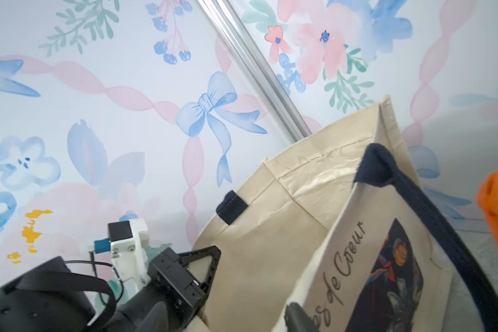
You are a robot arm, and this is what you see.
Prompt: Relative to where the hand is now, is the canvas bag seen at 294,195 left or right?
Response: right

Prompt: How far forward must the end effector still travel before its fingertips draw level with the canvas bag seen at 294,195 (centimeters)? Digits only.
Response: 19

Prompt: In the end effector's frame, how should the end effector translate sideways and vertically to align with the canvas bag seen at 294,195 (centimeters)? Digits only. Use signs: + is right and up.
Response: (8, -4)

